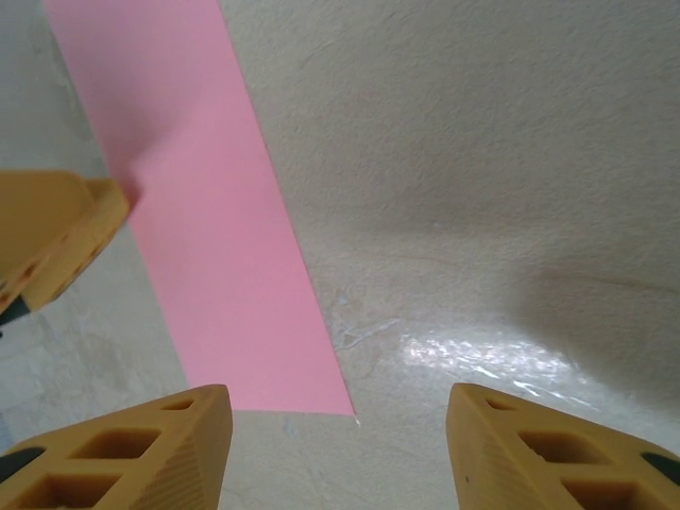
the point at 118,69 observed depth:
175 mm
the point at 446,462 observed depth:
132 mm
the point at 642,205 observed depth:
84 mm
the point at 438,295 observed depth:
117 mm
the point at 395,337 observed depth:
130 mm
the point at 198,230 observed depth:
175 mm
